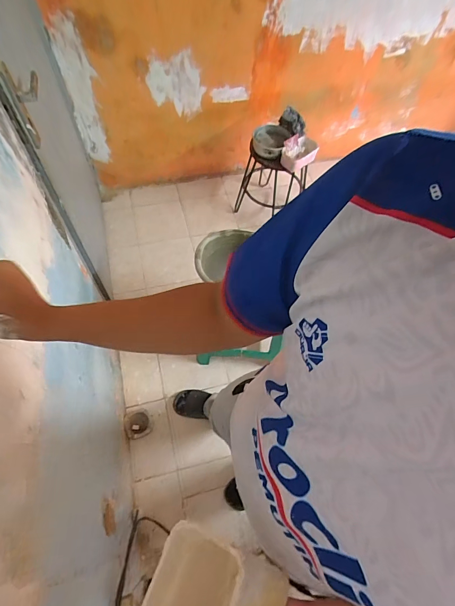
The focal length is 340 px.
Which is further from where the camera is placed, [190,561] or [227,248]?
[227,248]

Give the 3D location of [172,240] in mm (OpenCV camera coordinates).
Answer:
(-326, -371, 2007)

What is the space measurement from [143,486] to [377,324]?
1.382 m

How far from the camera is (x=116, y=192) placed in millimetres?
2262

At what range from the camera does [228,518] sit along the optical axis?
4.339 ft

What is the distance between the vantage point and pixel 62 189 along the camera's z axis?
1804 millimetres

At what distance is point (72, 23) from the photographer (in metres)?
1.480

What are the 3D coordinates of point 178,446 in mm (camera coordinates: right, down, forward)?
(-205, 607, 1424)

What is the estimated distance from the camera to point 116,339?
0.448m

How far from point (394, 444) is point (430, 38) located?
2387 millimetres

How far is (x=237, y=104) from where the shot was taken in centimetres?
187.3

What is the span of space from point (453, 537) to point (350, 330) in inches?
5.17

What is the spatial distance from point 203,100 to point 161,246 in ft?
2.720

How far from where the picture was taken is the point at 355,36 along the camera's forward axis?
166.4 cm

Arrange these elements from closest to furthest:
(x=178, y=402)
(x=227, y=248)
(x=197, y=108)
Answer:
(x=227, y=248) < (x=178, y=402) < (x=197, y=108)

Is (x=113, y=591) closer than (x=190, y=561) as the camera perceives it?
No

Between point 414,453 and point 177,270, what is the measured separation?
1929 mm

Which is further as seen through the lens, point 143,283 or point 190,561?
point 143,283

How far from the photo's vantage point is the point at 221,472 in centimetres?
138.4

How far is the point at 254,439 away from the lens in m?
0.400

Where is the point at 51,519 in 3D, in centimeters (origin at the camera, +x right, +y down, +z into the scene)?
(-34.3, 42.1, 65.6)

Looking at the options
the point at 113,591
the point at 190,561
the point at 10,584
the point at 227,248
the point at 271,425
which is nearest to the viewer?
the point at 271,425

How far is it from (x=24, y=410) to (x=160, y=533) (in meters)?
0.929
